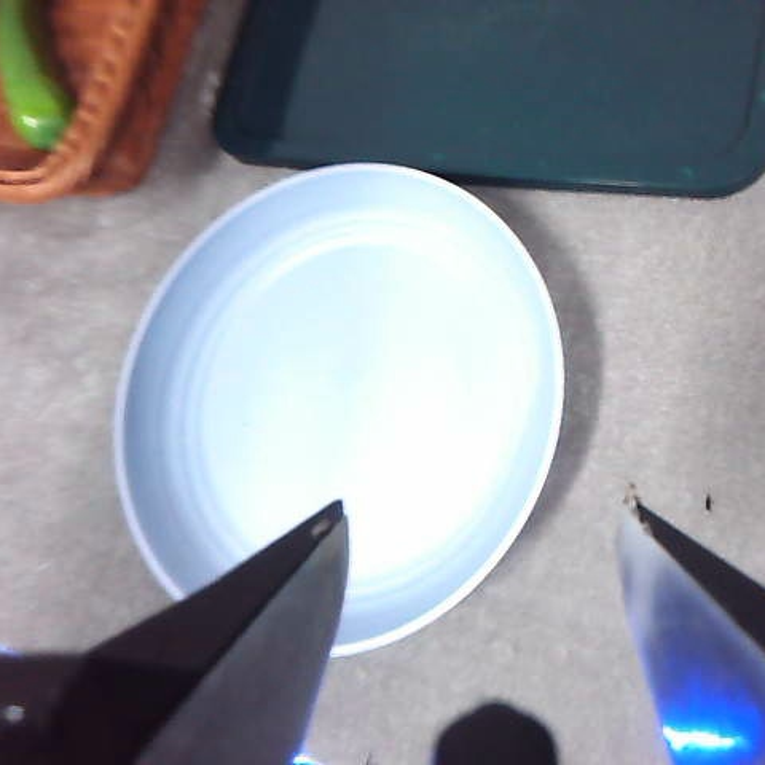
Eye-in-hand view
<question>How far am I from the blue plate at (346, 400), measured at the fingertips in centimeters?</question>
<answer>18.8 cm</answer>
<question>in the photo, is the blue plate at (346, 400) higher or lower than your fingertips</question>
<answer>higher</answer>
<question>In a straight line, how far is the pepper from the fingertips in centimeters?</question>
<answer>36.7 cm</answer>
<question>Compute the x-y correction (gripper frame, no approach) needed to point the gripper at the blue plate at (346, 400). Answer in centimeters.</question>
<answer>left by 5.9 cm; down by 4.9 cm</answer>
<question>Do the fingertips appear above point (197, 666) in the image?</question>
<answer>yes</answer>
